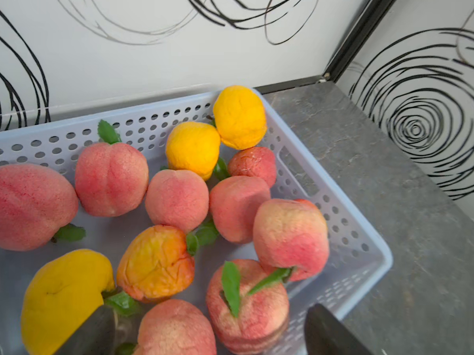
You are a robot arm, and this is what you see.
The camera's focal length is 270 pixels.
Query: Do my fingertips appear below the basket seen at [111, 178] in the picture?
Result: yes
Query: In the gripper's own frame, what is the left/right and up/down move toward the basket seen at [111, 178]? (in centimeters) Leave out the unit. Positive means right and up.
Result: [-9.1, -3.4]
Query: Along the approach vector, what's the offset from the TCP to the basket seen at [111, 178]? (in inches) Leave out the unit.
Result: 6.0
